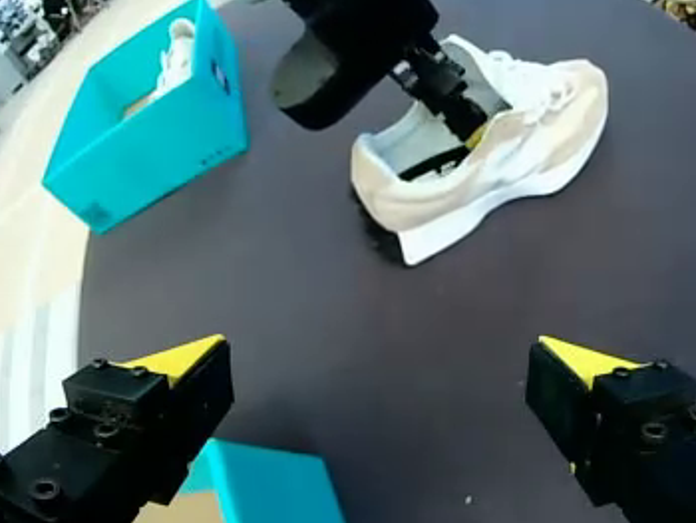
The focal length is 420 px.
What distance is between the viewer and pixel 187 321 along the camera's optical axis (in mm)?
455

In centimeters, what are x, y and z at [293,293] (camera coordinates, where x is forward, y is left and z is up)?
(42.3, 5.5, -3.3)

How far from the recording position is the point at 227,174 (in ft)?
1.810

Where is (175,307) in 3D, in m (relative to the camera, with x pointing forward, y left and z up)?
(0.472, 0.204, -0.060)

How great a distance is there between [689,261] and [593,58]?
293mm

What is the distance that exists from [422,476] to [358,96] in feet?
0.922

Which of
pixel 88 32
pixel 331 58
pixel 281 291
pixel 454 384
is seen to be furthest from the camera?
pixel 88 32

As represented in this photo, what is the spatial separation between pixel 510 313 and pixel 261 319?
239 millimetres

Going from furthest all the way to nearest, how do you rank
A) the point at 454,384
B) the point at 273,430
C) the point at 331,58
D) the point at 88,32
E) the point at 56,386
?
the point at 88,32, the point at 56,386, the point at 273,430, the point at 454,384, the point at 331,58

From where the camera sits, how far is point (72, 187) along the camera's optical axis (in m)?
0.513

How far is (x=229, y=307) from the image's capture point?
443 mm

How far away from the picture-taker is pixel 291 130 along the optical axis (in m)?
0.547

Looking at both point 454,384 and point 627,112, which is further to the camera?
point 627,112

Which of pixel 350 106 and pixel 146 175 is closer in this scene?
pixel 350 106

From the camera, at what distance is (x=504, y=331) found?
12.94 inches

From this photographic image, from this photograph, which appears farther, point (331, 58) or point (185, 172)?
point (185, 172)

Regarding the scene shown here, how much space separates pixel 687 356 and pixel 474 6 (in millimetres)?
568

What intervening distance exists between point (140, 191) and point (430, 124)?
0.432m

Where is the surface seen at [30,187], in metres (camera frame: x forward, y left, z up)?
(2.843, 2.757, 0.475)

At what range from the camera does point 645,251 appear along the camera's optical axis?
0.304 m

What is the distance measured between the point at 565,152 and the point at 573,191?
0.138ft

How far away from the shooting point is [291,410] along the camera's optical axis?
1.194 feet

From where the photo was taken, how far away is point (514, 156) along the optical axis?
327mm
